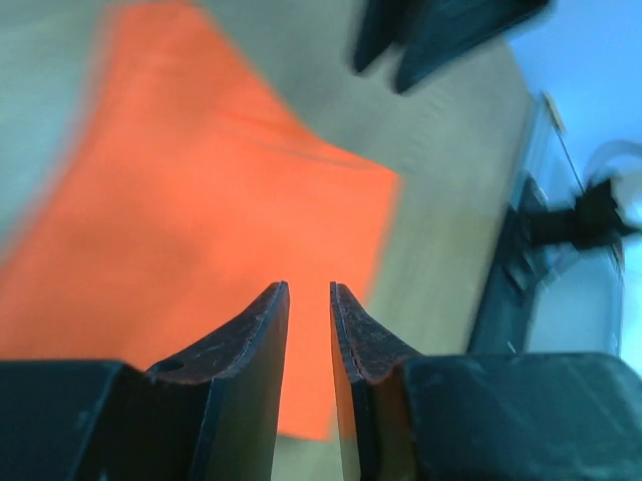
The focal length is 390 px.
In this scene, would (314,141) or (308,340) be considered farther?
(314,141)

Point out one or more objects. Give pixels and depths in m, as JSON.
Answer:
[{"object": "orange shirt", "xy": [202, 200], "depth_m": 0.243}]

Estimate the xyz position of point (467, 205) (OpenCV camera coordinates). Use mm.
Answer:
(179, -50, 486)

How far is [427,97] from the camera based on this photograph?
454mm

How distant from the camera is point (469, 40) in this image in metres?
0.178

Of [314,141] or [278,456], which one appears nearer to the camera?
[278,456]

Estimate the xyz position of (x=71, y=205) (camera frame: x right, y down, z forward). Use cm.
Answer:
(-12.6, -2.0, 19.4)

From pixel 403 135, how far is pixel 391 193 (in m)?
0.072

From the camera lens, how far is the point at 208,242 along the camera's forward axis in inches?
9.53

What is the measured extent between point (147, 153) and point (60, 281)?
0.083m

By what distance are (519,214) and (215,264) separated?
482mm

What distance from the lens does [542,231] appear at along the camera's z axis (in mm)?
543

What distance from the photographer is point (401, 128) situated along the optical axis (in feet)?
1.336

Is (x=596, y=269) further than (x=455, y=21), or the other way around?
(x=596, y=269)

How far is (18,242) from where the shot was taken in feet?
0.583

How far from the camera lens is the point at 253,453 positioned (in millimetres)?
77

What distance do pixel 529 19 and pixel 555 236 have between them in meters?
0.433

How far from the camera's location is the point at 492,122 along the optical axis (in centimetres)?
57.2
